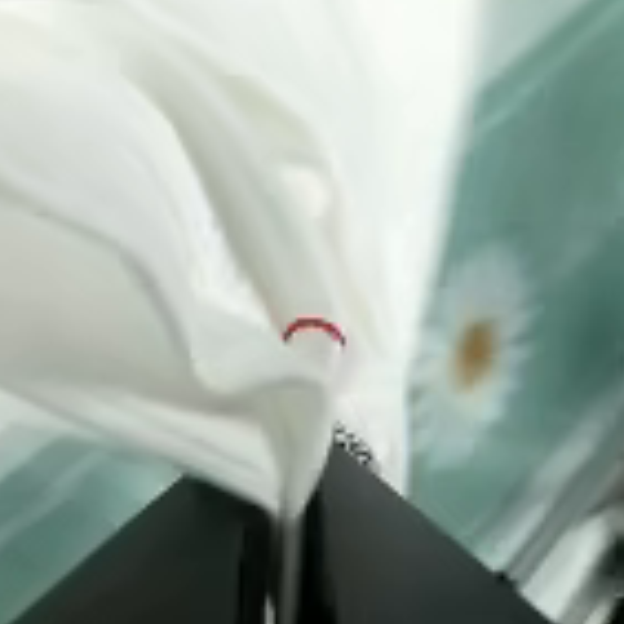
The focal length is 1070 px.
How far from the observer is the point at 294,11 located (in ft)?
1.149

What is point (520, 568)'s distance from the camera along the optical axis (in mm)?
653

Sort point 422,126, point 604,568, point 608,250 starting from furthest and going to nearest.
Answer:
point 604,568 > point 608,250 > point 422,126

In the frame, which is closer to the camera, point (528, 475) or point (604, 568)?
point (528, 475)

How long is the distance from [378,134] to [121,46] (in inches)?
5.20

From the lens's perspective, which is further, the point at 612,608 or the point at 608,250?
the point at 612,608

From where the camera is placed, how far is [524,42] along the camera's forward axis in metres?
0.489

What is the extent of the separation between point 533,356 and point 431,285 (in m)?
0.130

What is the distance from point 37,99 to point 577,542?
54.7 centimetres

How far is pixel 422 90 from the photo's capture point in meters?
0.424

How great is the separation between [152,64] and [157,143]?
0.023 m

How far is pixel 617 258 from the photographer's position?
634 mm

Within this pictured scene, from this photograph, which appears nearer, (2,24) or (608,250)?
(2,24)

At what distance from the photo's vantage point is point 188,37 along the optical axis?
0.318 metres

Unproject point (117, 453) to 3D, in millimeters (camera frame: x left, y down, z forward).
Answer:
(63, 46, 342)

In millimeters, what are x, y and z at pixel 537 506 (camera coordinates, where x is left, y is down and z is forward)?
(-138, 119, 653)

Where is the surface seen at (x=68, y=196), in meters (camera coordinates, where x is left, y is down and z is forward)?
(0.067, -0.032, 0.294)

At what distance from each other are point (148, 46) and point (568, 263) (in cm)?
33.9

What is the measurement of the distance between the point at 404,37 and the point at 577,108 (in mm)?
173

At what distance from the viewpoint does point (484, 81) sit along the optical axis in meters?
0.459

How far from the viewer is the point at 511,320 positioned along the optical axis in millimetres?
546

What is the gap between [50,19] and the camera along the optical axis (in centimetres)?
28.3

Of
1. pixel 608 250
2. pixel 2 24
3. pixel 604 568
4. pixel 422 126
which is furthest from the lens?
pixel 604 568
